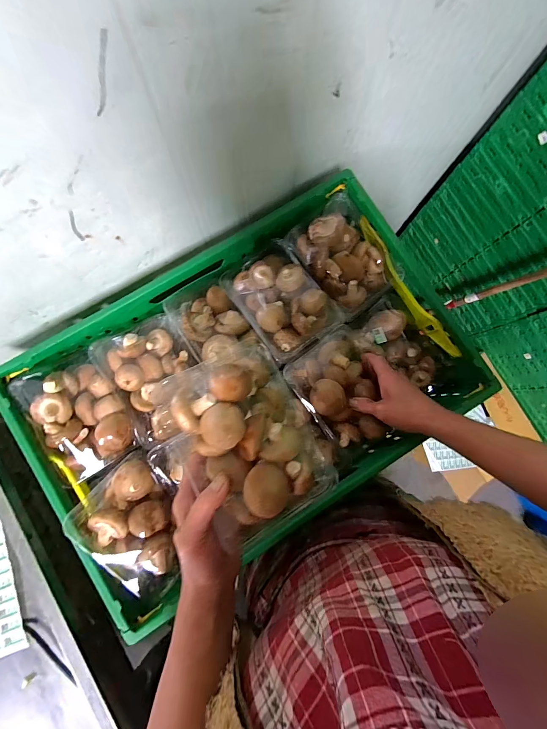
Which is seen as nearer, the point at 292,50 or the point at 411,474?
the point at 292,50

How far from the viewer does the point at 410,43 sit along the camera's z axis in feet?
1.134

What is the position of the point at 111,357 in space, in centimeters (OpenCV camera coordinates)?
(-23.3, -1.0, 43.2)

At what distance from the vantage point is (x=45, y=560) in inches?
16.97

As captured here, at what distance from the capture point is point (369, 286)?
478mm

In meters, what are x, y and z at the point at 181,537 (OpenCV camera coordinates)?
(-0.075, 0.142, 0.246)

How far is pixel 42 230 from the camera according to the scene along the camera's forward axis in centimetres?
31.4

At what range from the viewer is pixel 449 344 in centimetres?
45.5

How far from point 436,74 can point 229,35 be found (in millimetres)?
351

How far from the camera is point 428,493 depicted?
1.113 metres

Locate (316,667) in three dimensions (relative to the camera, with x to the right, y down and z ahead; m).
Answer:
(0.029, 0.200, 0.198)

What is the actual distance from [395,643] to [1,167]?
0.444 meters

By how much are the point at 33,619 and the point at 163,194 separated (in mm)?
603

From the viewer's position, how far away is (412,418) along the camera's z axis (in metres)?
0.370

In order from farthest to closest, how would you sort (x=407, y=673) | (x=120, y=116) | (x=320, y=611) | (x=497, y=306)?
1. (x=497, y=306)
2. (x=120, y=116)
3. (x=320, y=611)
4. (x=407, y=673)

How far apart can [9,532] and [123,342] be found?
309mm

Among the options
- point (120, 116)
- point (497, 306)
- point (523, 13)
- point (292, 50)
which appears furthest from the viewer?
point (497, 306)

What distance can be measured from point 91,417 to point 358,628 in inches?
15.46

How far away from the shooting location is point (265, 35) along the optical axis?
0.263 m

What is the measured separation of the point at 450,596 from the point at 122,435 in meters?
0.403

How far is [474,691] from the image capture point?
16.2 centimetres

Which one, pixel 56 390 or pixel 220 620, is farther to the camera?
pixel 56 390

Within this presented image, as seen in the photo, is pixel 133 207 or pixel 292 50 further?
pixel 133 207
